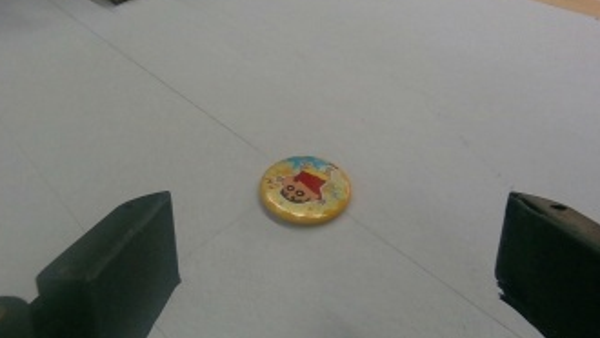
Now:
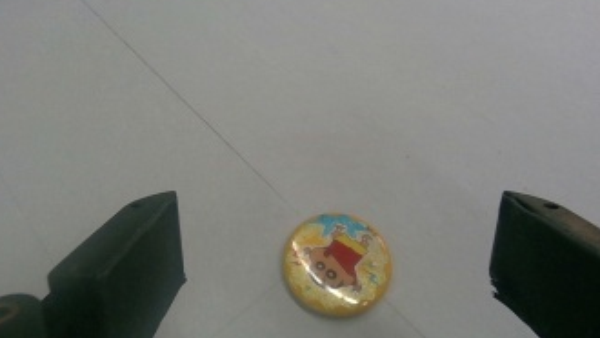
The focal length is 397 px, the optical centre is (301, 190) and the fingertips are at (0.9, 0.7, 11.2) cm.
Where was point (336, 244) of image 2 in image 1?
[304, 173]
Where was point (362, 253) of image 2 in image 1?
[326, 179]
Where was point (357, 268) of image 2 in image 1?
[321, 188]
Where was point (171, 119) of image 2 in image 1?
[166, 104]
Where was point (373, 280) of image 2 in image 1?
[336, 196]
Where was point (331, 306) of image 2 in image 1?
[301, 215]
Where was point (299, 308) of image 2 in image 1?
[270, 221]
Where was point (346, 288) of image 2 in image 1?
[312, 202]
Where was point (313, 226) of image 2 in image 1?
[284, 163]
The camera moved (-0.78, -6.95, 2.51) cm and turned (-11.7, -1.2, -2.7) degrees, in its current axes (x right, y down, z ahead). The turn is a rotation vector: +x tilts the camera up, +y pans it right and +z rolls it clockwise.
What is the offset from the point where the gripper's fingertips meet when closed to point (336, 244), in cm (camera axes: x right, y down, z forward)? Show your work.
In image 1: (304, 173)
Lens distortion: small
Without the rotation = (304, 173) rotated by (11.7, 1.2, 2.7) degrees = (315, 90)
Parallax in y = 90 - 244 = -154 px
Pixels from centre = 90 - 190 = -100 px
Depth = (focal length · move down - pixels from centre · move ahead) / parallax = (397 · (-6.95) - (-100) · 2.51) / (-154) = (-2759.15 - (-251)) / (-154) = -2508.15 / (-154) = 16.3 cm
Right of the camera = (x - centre x) · depth / focal length = (336 - 301) · 16.3 / 397 = 1.4 cm
Down from the camera = (y - centre y) · depth / focal length = (244 - 190) · 16.3 / 397 = 2.2 cm
Offset = (right, down, depth) - fingertips = (1.4, 2.2, 16.3) - (0.9, 0.7, 11.2) = (0.5, 1.5, 5.1) cm
Between the fingers? no
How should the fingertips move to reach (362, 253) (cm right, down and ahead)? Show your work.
In image 1: (326, 179)
Lens distortion: small
Without the rotation = (326, 179) rotated by (11.7, 1.2, 2.7) degrees = (338, 98)
Parallax in y = 98 - 253 = -155 px
Pixels from centre = 98 - 190 = -92 px
Depth = (focal length · move down - pixels from centre · move ahead) / parallax = (397 · (-6.95) - (-92) · 2.51) / (-155) = (-2759.15 - (-230.92)) / (-155) = -2528.23 / (-155) = 16.3 cm
Right of the camera = (x - centre x) · depth / focal length = (362 - 301) · 16.3 / 397 = 2.5 cm
Down from the camera = (y - centre y) · depth / focal length = (253 - 190) · 16.3 / 397 = 2.6 cm
Offset = (right, down, depth) - fingertips = (2.5, 2.6, 16.3) - (0.9, 0.7, 11.2) = (1.6, 1.9, 5.1) cm
Between the fingers? no
